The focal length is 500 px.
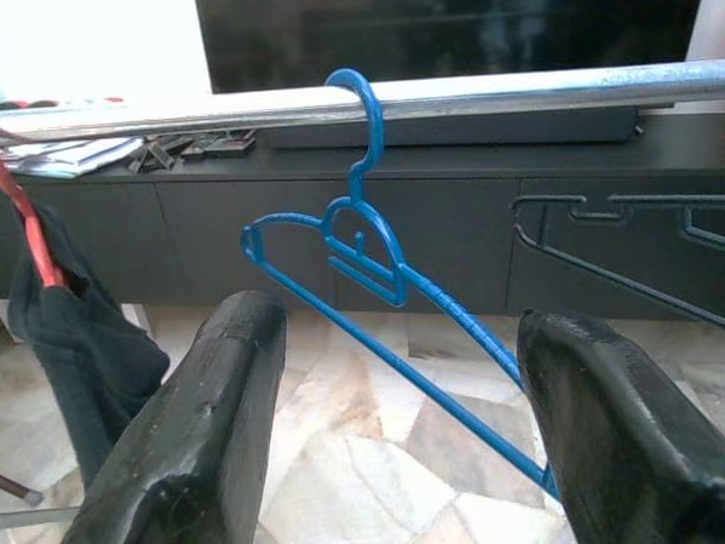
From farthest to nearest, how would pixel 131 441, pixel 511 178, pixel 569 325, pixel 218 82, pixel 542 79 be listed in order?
pixel 218 82
pixel 511 178
pixel 542 79
pixel 569 325
pixel 131 441

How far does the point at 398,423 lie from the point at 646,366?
1.089 meters

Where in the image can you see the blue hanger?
[367, 240]

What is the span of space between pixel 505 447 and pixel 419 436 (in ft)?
2.885

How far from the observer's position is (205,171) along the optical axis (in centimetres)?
101.0

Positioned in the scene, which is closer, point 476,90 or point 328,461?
point 476,90

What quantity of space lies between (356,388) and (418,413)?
0.549 feet

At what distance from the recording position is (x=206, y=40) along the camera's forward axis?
112.1 cm

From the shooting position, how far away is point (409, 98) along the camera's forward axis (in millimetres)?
263

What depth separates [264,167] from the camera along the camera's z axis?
3.276 feet

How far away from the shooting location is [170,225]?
106.6cm

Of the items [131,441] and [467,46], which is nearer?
[131,441]

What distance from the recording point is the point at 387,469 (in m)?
1.014

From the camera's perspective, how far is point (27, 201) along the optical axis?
312 mm

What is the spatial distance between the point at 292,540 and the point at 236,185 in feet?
2.253

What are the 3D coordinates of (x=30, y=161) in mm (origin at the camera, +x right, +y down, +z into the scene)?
(-712, -237, 1043)

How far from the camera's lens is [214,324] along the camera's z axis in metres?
0.083

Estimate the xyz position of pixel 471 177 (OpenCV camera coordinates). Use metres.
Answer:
(0.202, -0.175, 0.906)
